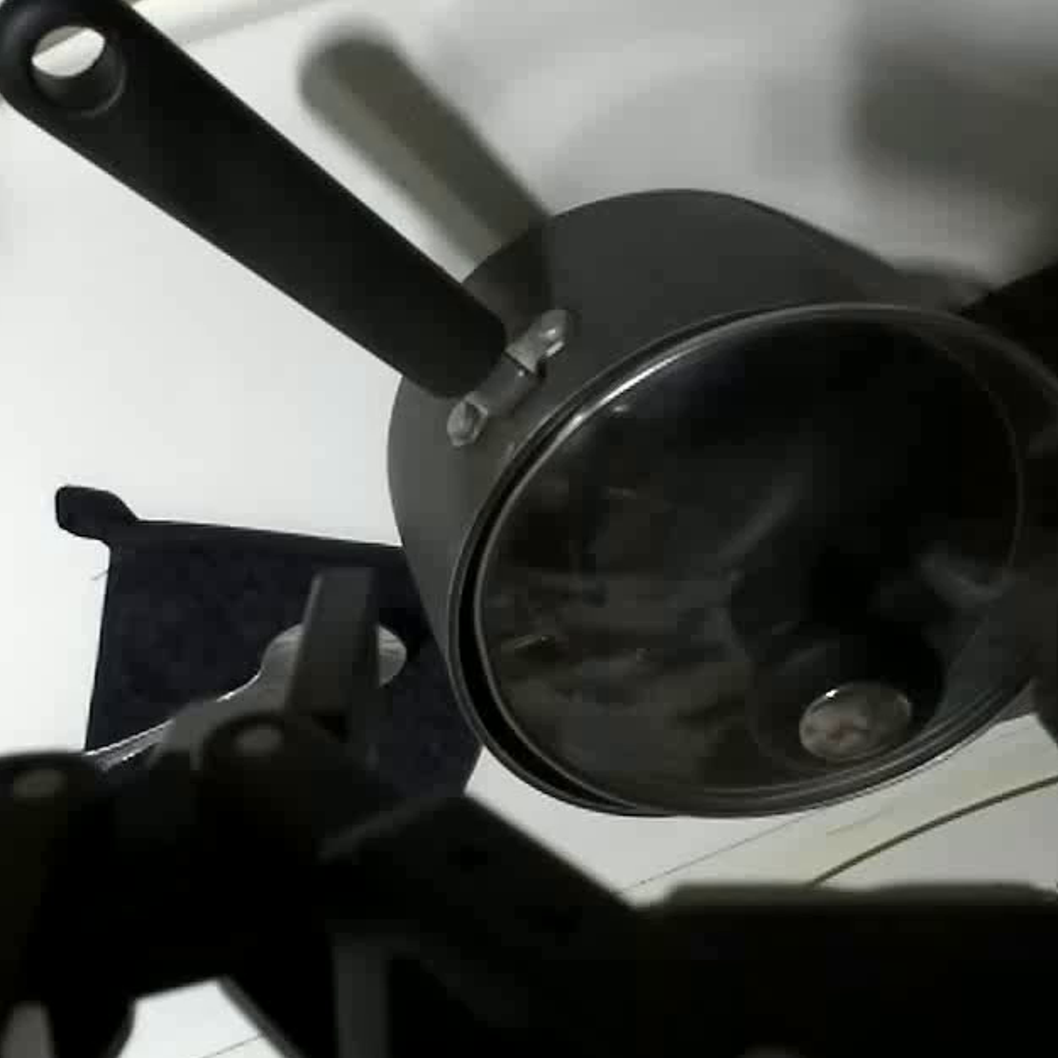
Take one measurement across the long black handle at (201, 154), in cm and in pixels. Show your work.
Physical size ≈ 14.7 cm
Opposite edges: (2, 4), (492, 372)
Apparent size = √((492 − 2)² + (372 − 4)²) = 613 px
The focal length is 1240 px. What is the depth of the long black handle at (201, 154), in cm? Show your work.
Depth = focal length × physical size / apparent size = 1240 × 14.7 / 613 = 29.7 cm
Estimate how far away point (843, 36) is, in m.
0.410
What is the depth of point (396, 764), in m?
0.505
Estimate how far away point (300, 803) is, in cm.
10.7
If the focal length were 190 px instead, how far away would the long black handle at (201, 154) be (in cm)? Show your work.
Depth = focal length × physical size / apparent size = 190 × 14.7 / 613 = 4.6 cm
